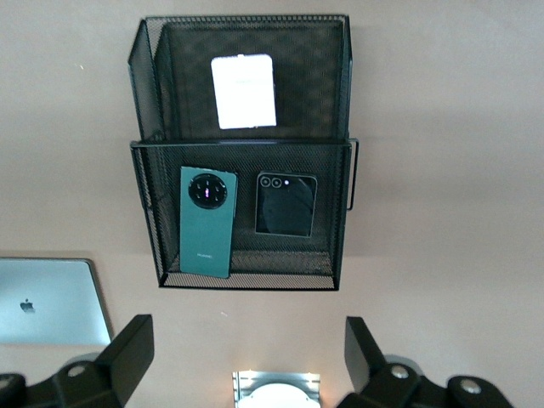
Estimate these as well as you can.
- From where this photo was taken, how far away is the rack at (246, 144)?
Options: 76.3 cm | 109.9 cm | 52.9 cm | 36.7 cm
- 36.7 cm
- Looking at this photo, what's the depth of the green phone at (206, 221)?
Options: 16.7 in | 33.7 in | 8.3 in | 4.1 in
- 16.7 in
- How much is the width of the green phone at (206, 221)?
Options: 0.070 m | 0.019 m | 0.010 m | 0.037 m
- 0.070 m
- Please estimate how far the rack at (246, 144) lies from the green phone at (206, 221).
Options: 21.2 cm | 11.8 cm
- 11.8 cm
